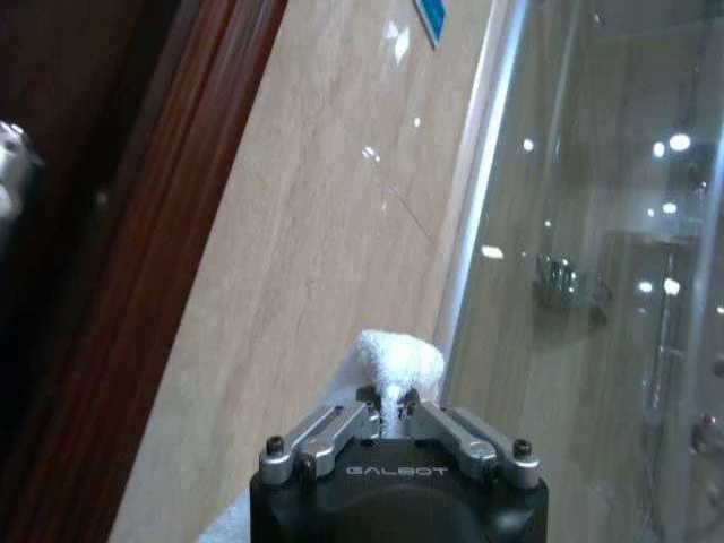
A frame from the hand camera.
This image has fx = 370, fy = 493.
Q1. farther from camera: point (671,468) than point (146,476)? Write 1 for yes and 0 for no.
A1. 1

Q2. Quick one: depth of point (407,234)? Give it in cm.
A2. 62.8

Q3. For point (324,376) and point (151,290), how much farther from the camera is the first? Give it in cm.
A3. 19.5

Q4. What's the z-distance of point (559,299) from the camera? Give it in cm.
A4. 66.8

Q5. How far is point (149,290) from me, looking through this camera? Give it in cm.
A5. 30.0

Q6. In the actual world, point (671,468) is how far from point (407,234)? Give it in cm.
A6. 46.1

